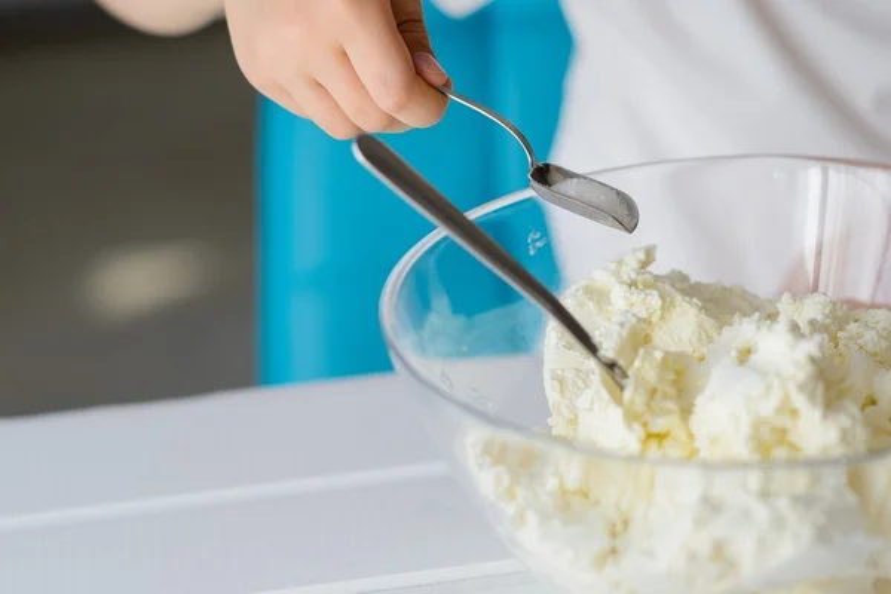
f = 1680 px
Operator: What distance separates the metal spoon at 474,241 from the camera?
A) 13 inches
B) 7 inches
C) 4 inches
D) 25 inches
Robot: D
